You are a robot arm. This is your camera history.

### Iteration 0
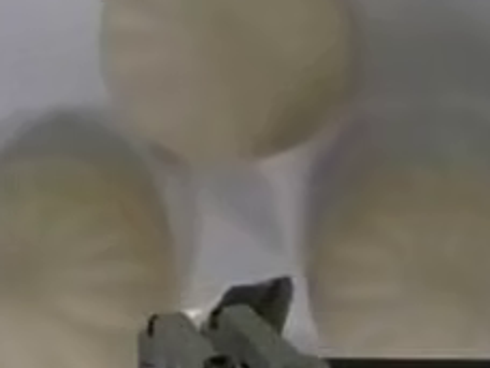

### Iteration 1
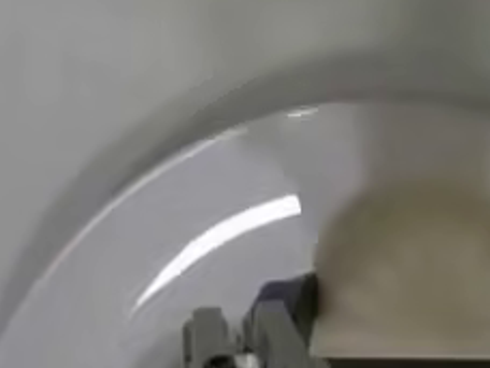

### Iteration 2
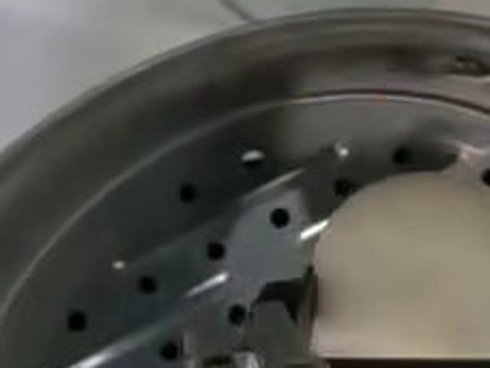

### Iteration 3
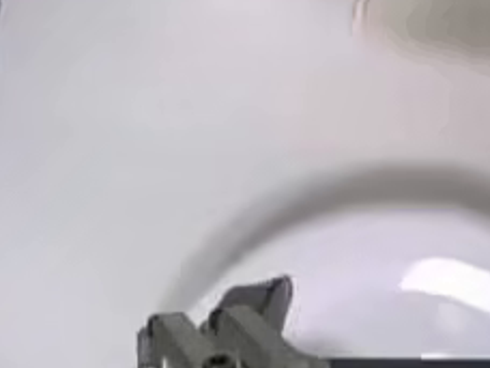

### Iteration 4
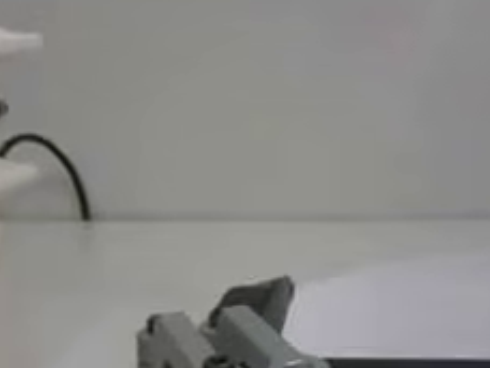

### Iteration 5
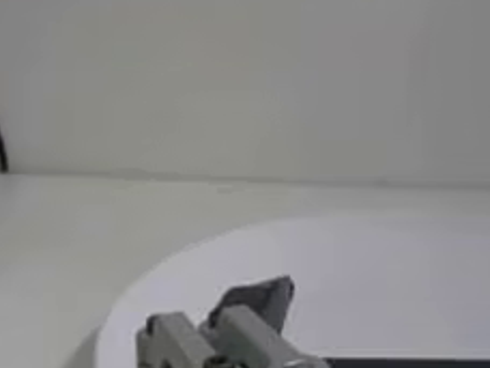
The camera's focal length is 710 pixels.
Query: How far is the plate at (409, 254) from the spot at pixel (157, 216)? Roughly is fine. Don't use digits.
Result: nine inches
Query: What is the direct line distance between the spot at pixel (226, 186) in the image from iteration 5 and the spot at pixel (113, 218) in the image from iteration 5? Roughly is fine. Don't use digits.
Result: five inches
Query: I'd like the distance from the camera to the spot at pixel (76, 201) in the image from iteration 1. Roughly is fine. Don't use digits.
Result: thirteen inches
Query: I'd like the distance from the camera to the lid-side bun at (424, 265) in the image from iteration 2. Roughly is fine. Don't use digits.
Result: nine inches
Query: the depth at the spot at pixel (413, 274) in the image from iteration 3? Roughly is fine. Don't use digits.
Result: seventeen inches
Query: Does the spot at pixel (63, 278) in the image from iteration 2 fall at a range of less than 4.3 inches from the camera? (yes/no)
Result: no
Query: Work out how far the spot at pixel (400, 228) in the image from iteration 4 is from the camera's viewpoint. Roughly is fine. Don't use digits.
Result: twenty-four inches
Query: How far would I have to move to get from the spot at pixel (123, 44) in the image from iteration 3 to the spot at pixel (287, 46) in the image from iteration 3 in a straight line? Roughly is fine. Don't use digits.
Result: four inches
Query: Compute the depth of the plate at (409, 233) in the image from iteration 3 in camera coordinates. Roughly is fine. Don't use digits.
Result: seventeen inches
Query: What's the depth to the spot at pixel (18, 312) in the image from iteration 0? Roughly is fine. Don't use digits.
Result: ten inches
